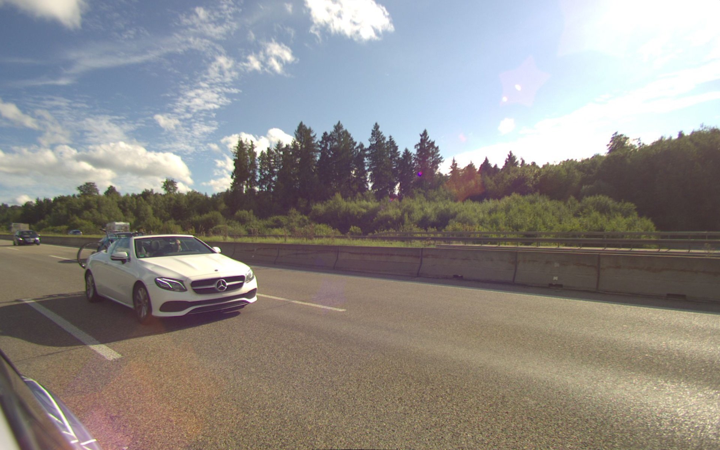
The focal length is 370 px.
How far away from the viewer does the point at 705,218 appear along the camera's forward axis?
219 ft

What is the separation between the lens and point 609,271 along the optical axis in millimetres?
8149

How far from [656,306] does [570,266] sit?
1.88 metres

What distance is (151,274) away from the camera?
6780mm

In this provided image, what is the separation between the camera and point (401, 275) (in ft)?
37.5

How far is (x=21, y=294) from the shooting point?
30.5ft

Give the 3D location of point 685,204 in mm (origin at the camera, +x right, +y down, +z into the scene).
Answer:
(60570, -3501, 68516)

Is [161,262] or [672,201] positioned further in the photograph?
[672,201]

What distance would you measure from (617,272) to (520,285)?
1993mm

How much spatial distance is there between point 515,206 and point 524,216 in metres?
10.1

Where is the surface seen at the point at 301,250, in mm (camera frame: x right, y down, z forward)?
(-2094, 1033, 14881)

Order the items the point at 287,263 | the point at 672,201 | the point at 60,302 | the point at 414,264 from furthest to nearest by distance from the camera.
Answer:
the point at 672,201, the point at 287,263, the point at 414,264, the point at 60,302

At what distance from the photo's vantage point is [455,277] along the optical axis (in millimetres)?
10439

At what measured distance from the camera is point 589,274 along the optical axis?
27.5ft

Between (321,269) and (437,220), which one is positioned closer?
(321,269)

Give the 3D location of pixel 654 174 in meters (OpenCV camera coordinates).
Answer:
(63.30, -10.03, 78.84)

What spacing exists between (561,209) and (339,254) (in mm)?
72290

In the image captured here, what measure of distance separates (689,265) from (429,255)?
18.8 feet

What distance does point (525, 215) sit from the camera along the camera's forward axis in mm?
68767

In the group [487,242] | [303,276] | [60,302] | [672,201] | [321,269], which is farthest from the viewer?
[672,201]

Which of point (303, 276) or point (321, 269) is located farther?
point (321, 269)

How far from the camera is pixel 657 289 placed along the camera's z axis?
7543 mm

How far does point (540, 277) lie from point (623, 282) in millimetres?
1622
